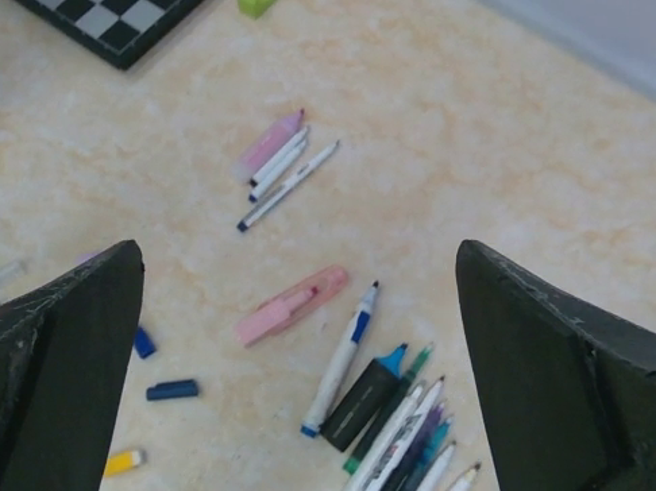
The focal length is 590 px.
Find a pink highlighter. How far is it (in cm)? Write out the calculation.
Location: (278, 314)
Endpoints: (239, 339), (344, 269)
Apparent span = √((344 - 239)² + (339 - 269)²) = 126 px
Actual span ≈ 10.7 cm
Distance = focal length · actual span / apparent span = 590 · 10.7 / 126 = 50.1 cm
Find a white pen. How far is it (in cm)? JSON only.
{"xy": [313, 163], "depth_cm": 57.5}
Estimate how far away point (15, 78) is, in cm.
63.4
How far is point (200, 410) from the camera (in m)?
0.47
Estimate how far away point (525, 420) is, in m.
0.10
